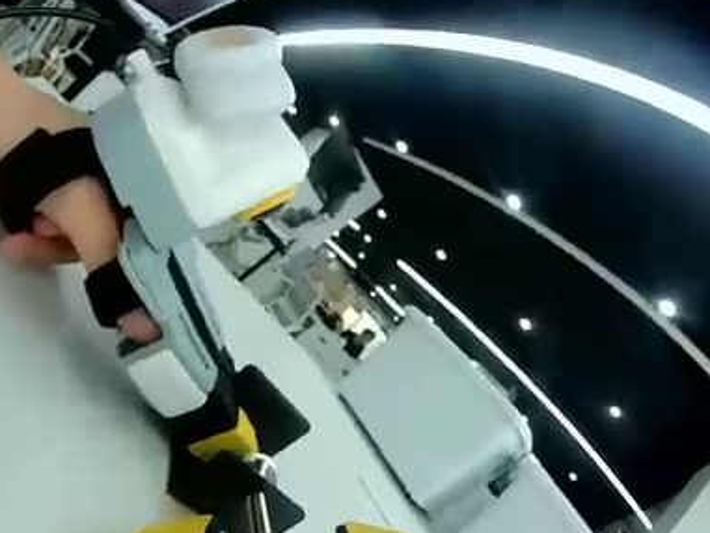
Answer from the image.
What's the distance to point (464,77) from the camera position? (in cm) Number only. 284.4
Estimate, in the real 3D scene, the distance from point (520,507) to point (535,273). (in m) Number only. 3.612
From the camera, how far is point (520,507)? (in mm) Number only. 584
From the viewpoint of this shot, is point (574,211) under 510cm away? yes
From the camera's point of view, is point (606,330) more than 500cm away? no
